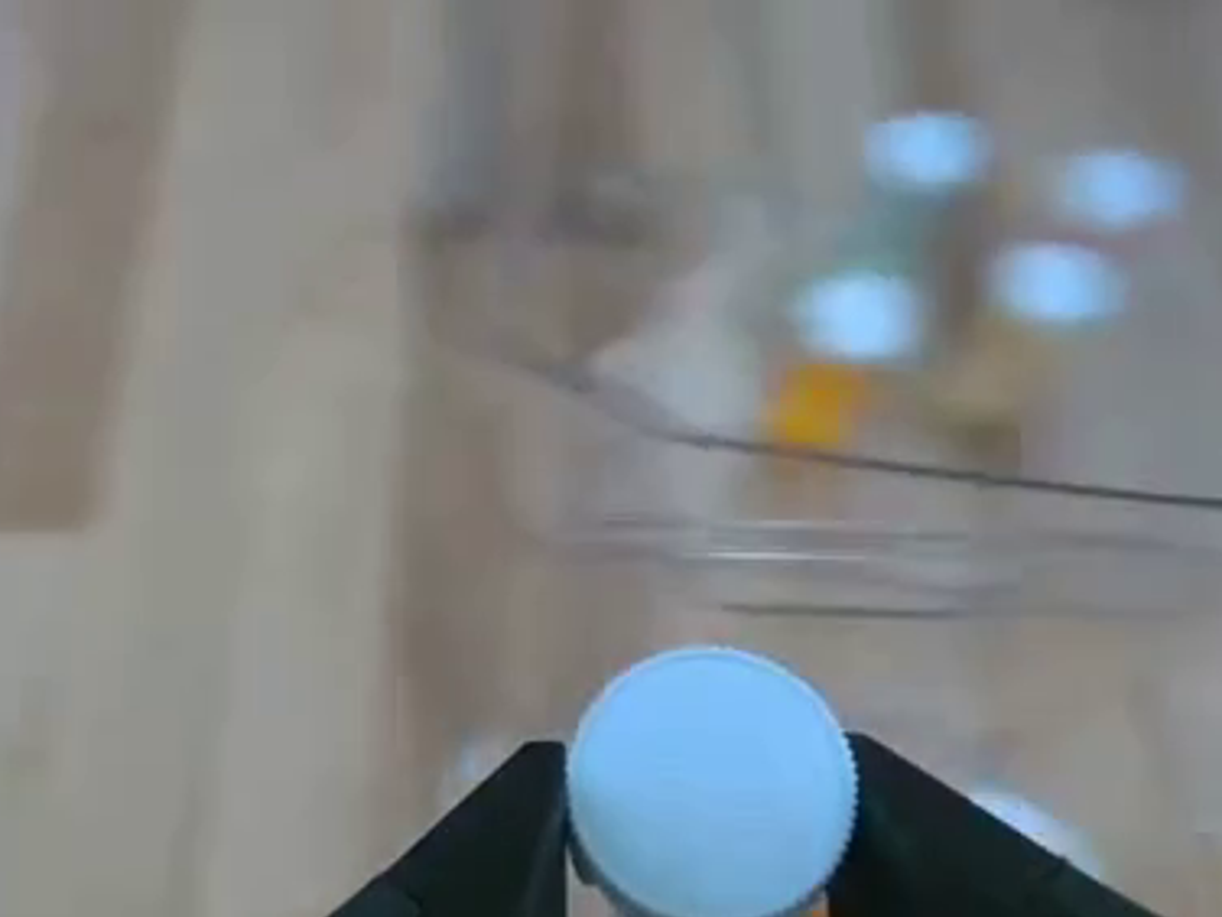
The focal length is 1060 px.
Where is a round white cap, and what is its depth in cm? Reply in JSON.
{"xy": [706, 759], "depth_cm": 9.8}
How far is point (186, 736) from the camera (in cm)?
29.2
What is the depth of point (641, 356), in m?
0.344
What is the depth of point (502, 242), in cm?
35.5
